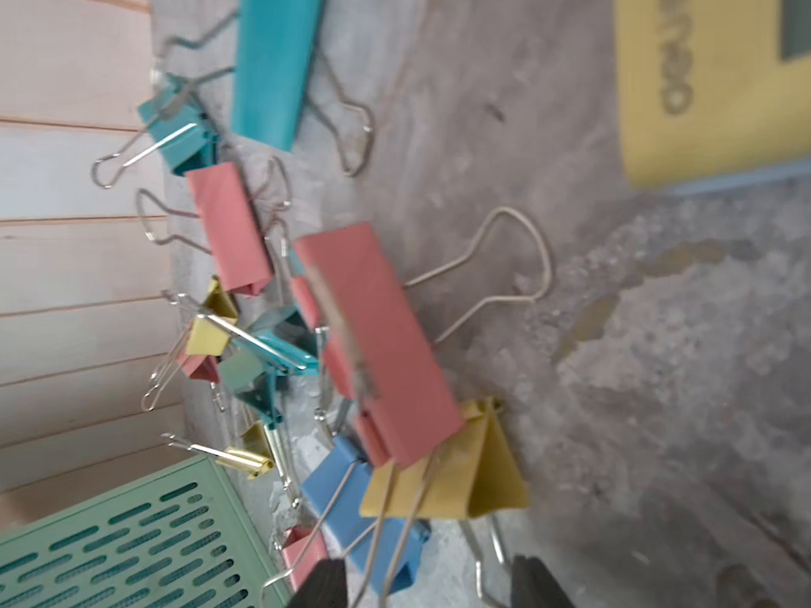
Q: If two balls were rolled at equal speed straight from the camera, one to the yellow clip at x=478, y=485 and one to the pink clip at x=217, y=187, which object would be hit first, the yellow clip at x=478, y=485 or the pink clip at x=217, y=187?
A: the yellow clip
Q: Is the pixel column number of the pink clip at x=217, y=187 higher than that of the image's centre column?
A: no
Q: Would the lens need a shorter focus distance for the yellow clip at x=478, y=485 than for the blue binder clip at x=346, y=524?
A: yes
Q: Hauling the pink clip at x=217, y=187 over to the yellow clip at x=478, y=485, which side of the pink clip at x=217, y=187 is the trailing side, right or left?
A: left
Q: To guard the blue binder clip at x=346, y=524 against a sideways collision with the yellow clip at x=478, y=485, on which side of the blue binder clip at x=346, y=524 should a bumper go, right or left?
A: right
